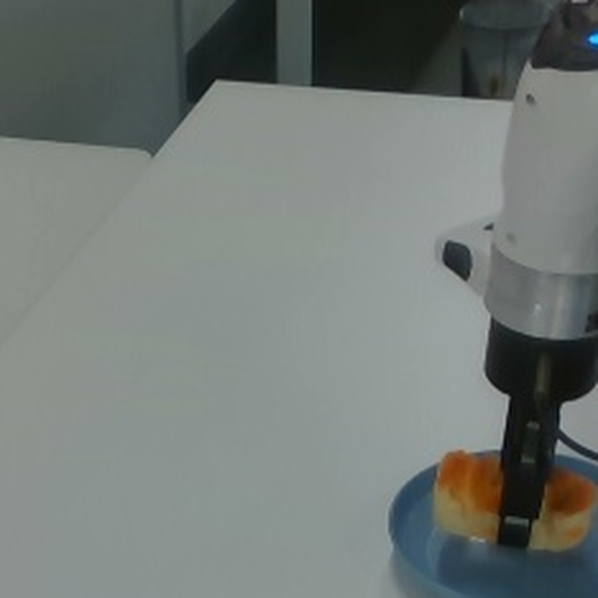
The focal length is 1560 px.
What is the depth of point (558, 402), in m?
1.006
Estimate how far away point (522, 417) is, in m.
1.017
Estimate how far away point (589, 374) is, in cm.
100.0
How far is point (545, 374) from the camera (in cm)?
99.3
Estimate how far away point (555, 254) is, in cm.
93.4
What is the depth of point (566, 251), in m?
0.932
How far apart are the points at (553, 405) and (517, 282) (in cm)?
9.4
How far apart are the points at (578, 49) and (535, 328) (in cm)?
17.1
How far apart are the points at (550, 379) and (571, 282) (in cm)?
7.6
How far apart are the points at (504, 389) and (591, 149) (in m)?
0.182
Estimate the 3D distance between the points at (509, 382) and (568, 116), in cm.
18.9
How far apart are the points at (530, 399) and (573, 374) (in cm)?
3.2
